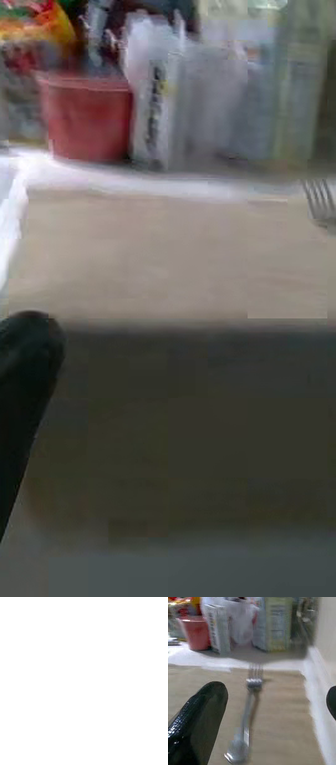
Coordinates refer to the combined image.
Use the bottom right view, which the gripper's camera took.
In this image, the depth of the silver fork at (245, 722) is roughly 203 millimeters.
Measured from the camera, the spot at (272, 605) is 386 millimeters away.
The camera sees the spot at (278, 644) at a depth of 434 millimeters.
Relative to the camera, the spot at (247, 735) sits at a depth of 185 millimeters.
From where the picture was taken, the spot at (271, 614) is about 396 millimeters away.
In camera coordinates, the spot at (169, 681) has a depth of 309 millimeters.
